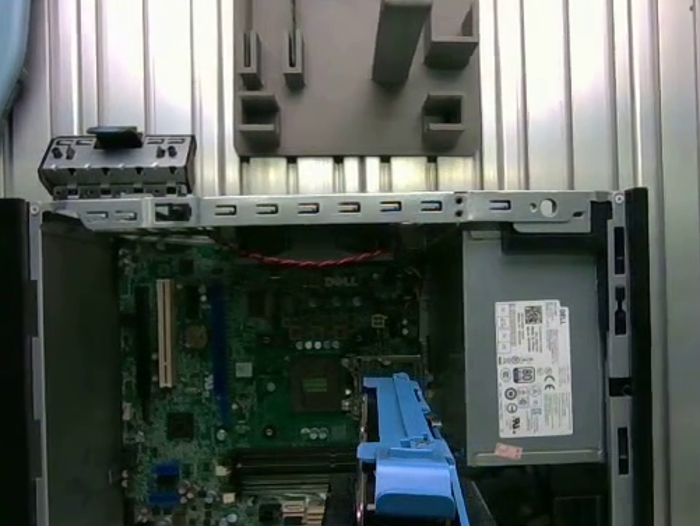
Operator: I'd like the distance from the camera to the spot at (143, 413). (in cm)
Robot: It's roughly 44.3 centimetres from the lens.
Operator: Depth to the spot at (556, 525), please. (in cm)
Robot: 30.8 centimetres, roughly.
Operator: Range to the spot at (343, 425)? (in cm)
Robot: It's about 44.6 centimetres away.
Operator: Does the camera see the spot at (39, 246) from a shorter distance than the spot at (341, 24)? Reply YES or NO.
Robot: YES
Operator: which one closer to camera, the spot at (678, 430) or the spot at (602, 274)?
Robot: The spot at (602, 274) is in front.
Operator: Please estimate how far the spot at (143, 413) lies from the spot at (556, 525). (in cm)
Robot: Approximately 31.7 centimetres.
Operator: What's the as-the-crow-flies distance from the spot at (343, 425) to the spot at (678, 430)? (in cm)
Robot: That's roughly 29.5 centimetres.
